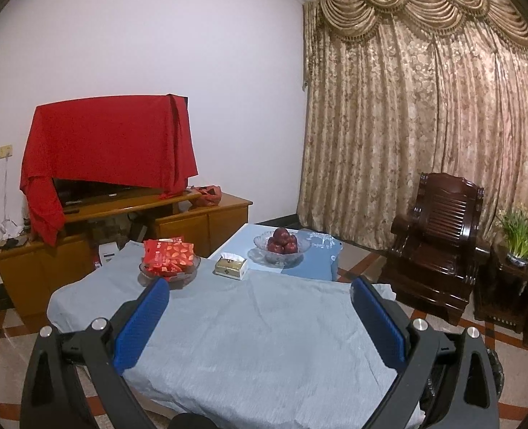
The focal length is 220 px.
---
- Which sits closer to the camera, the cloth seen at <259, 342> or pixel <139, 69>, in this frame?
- The cloth seen at <259, 342>.
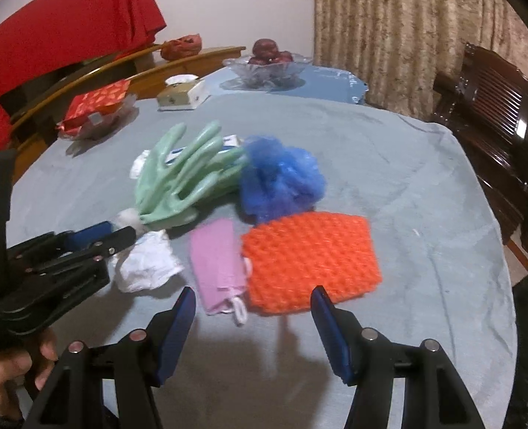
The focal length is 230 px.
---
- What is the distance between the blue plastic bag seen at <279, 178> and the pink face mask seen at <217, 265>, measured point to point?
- Approximately 3.5 inches.
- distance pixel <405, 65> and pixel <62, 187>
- Approximately 93.4 inches.
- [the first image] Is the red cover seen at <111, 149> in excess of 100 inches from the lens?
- No.
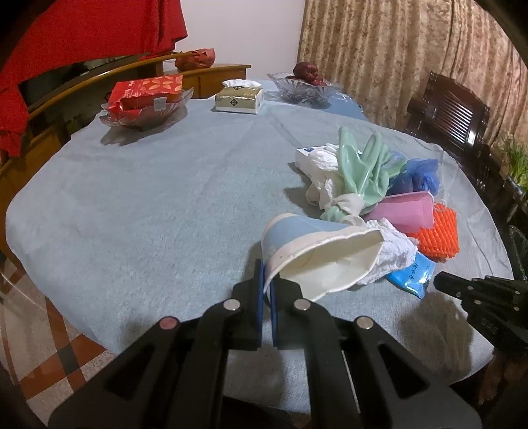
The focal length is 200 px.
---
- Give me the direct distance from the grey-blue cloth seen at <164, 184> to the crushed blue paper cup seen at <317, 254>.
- Approximately 9.0 inches.
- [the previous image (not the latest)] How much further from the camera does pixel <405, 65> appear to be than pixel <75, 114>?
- Approximately 39.1 inches.
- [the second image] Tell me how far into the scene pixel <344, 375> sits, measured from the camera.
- Approximately 2.3 inches.
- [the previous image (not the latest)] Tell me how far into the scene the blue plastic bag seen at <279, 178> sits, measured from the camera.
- Approximately 7.7 inches.
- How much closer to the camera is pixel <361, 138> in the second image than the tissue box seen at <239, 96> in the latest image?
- 4.0 inches.
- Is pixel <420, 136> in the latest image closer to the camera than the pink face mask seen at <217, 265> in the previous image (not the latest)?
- No.
